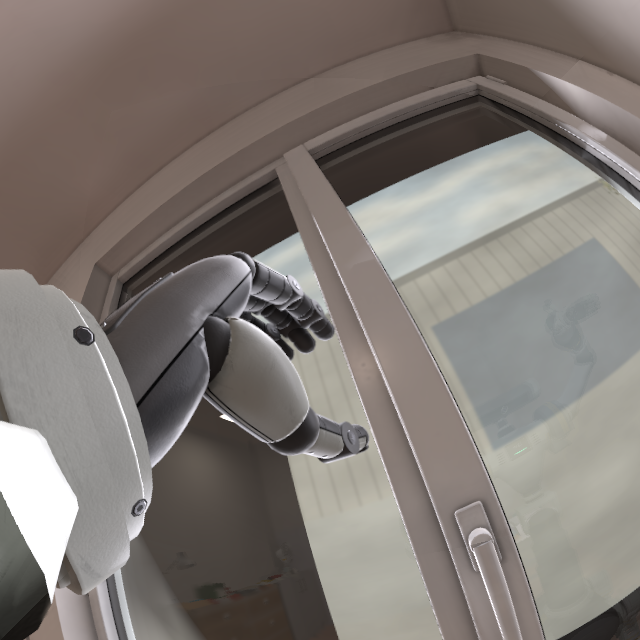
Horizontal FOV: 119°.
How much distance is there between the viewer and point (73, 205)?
1041 mm

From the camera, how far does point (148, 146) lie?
0.994m

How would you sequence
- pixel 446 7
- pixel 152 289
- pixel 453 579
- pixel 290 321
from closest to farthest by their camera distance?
pixel 152 289 → pixel 290 321 → pixel 453 579 → pixel 446 7

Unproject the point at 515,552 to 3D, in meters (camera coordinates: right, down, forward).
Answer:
(0.185, 0.220, 0.191)

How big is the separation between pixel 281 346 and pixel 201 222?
80.6 centimetres

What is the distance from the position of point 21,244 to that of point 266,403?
1865 millimetres

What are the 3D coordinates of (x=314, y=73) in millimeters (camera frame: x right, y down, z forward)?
(-22, -977, 952)

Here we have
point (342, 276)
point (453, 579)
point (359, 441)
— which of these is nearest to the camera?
point (359, 441)

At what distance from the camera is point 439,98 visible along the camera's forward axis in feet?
2.133

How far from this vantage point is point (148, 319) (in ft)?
0.203

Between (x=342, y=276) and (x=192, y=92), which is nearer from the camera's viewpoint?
(x=342, y=276)

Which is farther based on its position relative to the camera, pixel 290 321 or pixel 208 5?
pixel 208 5

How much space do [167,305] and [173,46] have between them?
4.212 ft

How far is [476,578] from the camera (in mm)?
193

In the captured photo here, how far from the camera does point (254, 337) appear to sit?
0.080m

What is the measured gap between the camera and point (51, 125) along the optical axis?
733 mm

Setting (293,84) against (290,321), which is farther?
(293,84)

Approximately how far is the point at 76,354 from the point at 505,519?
337mm

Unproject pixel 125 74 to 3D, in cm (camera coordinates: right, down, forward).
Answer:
(-72.8, -91.9, 72.9)

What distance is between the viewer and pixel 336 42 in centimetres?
85.8

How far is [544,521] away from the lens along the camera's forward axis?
1192mm

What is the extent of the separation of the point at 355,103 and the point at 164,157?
82.9 centimetres

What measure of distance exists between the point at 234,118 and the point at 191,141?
201mm
